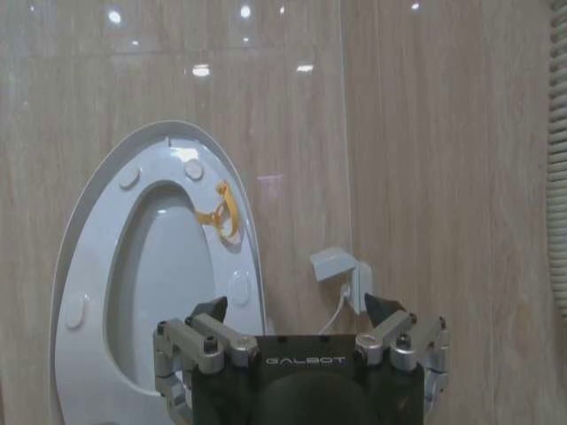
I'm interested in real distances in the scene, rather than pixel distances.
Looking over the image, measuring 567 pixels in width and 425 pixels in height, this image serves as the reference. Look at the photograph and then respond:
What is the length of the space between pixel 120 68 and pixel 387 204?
2.553 feet

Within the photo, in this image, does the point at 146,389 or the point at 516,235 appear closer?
the point at 516,235

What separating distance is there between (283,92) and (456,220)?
0.587 metres

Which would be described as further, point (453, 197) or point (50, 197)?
point (50, 197)

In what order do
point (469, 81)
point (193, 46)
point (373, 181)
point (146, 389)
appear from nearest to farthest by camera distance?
1. point (469, 81)
2. point (146, 389)
3. point (373, 181)
4. point (193, 46)

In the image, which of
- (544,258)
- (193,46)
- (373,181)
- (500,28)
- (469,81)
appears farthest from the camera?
(193,46)

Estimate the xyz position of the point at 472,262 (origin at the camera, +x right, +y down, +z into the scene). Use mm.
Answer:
(255, 49, 400)

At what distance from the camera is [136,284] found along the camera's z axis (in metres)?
0.571

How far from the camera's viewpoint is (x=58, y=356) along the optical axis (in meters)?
0.502

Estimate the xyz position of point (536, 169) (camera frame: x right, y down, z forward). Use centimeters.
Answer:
(26.2, -3.6, 30.5)

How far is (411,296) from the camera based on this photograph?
567mm

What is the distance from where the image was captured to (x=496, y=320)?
362 millimetres

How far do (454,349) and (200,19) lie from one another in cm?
87.2

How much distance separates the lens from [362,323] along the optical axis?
33.37 inches

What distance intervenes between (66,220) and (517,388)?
1023 millimetres

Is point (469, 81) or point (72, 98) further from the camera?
point (72, 98)

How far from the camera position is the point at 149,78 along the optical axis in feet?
2.708

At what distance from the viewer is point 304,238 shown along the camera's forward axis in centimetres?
88.8

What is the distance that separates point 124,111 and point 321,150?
0.578 metres

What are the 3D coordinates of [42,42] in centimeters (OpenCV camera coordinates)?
(-68.5, -36.1, 79.7)

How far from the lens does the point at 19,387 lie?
78.4 cm

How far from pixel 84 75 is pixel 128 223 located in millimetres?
475

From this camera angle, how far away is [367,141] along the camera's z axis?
0.743 meters
